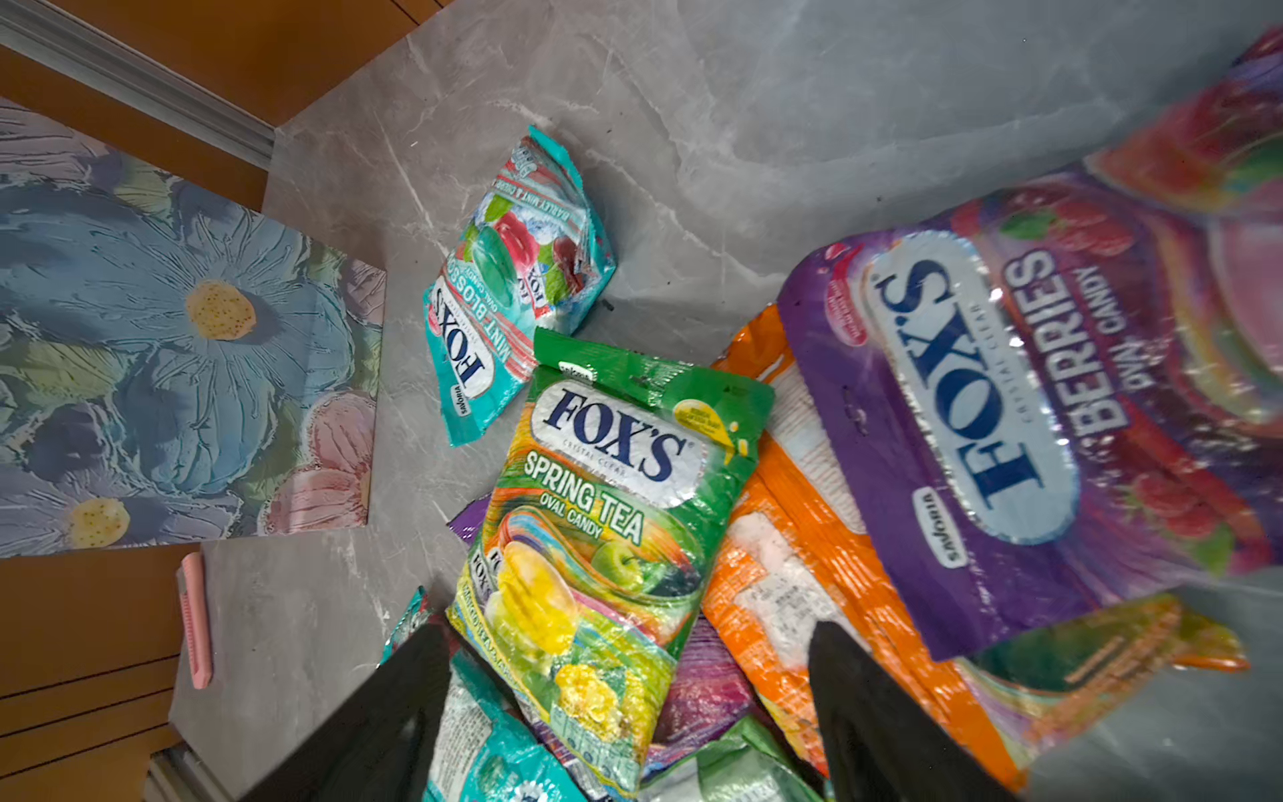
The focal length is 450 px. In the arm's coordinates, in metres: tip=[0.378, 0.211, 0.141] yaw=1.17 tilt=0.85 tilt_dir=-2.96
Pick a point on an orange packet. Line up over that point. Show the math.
Orange packet: pixel (785, 555)
Going straight down, the gripper lands at: (753, 575)
Error right in the image: about 0.013 m
Error up in the image: about 0.008 m
Image right, in the arm's axes = (cos(yaw), sin(yaw)) = (cos(1.17), sin(1.17)) = (0.390, 0.921)
Image up, in the arm's axes = (-sin(yaw), cos(yaw)) = (-0.921, 0.390)
Move = error right * image right + error up * image up = 0.013 * (0.390, 0.921) + 0.008 * (-0.921, 0.390) = (-0.002, 0.015) m
New position = tip + move = (0.378, 0.211) + (-0.002, 0.015) = (0.376, 0.226) m
Distance to move = sqrt((-0.002)^2 + 0.015^2) = 0.015 m
Lined up to begin with (within 0.02 m)? 0.015 < 0.02, so yes
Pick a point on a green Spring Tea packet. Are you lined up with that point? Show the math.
Green Spring Tea packet: pixel (604, 501)
Going straight down, the gripper lands at: (753, 575)
Error right in the image: about -0.057 m
Error up in the image: about 0.026 m
Image right, in the arm's axes = (cos(yaw), sin(yaw)) = (cos(1.17), sin(1.17)) = (0.390, 0.921)
Image up, in the arm's axes = (-sin(yaw), cos(yaw)) = (-0.921, 0.390)
Move = error right * image right + error up * image up = -0.057 * (0.390, 0.921) + 0.026 * (-0.921, 0.390) = (-0.046, -0.042) m
New position = tip + move = (0.378, 0.211) + (-0.046, -0.042) = (0.332, 0.169) m
Distance to move = sqrt((-0.046)^2 + (-0.042)^2) = 0.062 m
Lined up (within 0.02 m)? 0.062 >= 0.02, so no
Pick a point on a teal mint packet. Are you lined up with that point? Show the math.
Teal mint packet: pixel (514, 277)
Going straight down, the gripper lands at: (753, 575)
Error right in the image: about -0.133 m
Error up in the image: about 0.148 m
Image right, in the arm's axes = (cos(yaw), sin(yaw)) = (cos(1.17), sin(1.17)) = (0.390, 0.921)
Image up, in the arm's axes = (-sin(yaw), cos(yaw)) = (-0.921, 0.390)
Move = error right * image right + error up * image up = -0.133 * (0.390, 0.921) + 0.148 * (-0.921, 0.390) = (-0.188, -0.065) m
New position = tip + move = (0.378, 0.211) + (-0.188, -0.065) = (0.190, 0.146) m
Distance to move = sqrt((-0.188)^2 + (-0.065)^2) = 0.199 m
Lined up (within 0.02 m)? 0.199 >= 0.02, so no
